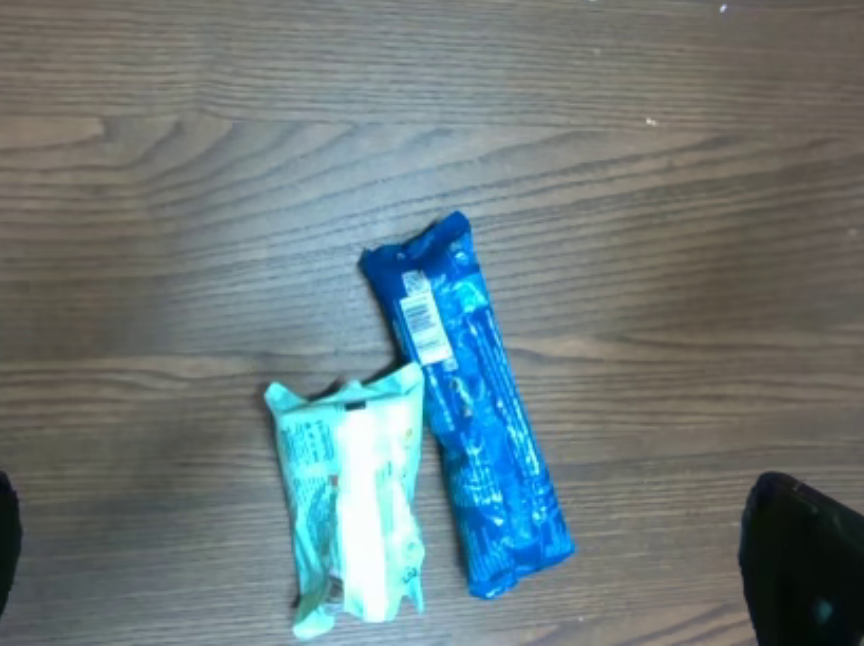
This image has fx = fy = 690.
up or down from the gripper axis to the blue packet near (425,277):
down
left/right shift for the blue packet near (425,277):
right 2.8 cm
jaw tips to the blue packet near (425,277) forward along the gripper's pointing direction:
24.2 cm
